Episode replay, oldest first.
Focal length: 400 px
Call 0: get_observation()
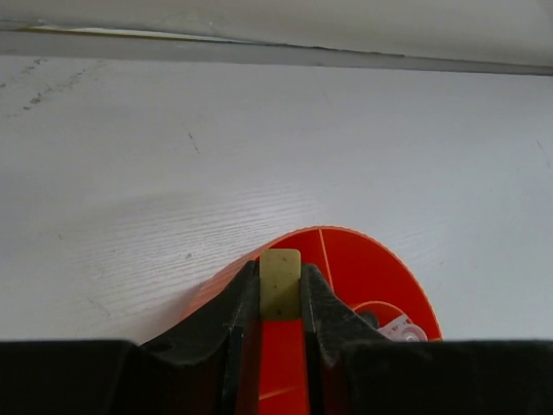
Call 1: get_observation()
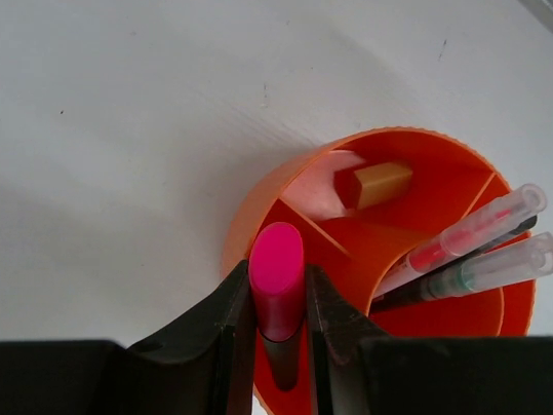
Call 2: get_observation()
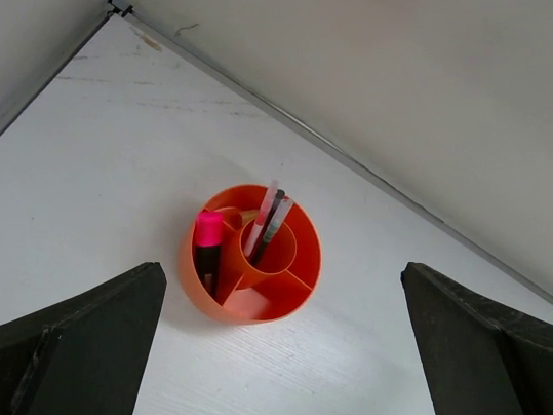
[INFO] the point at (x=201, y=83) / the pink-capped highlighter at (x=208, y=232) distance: 26.7 cm
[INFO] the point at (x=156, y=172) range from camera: 50.9 cm
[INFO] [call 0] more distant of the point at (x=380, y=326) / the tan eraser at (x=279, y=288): the point at (x=380, y=326)
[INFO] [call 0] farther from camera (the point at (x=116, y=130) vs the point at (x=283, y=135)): the point at (x=283, y=135)
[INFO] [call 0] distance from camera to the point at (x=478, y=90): 54.3 cm
